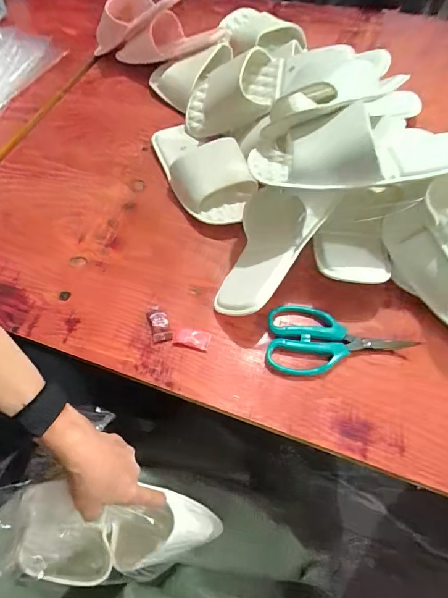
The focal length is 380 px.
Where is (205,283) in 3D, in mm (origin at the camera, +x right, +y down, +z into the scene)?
(-25, -16, 465)

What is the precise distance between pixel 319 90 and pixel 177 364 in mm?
341

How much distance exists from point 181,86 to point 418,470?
0.642 m

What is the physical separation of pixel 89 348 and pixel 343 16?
0.833 meters

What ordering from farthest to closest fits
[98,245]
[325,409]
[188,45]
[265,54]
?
1. [188,45]
2. [265,54]
3. [98,245]
4. [325,409]

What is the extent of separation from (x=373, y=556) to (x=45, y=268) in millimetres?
793

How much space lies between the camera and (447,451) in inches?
14.01

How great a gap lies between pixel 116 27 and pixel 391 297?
2.209 feet

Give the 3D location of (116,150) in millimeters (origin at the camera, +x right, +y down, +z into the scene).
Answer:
(-175, -233, 616)

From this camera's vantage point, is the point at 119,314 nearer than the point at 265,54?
Yes

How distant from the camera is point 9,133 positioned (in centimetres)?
63.4

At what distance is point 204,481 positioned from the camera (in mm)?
519

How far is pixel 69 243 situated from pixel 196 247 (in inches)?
6.71

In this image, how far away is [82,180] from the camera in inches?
22.57

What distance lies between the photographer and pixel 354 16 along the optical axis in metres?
0.817

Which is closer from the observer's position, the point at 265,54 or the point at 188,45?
the point at 265,54

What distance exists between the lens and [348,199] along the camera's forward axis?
0.449 metres

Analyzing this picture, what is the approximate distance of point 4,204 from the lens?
55.0 centimetres

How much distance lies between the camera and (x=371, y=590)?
0.696m

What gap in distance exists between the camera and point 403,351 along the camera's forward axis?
40.6 centimetres

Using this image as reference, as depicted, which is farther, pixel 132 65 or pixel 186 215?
pixel 132 65

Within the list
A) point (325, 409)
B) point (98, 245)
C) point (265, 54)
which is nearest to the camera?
point (325, 409)

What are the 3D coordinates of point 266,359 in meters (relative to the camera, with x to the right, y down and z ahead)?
(0.044, 0.067, 0.405)
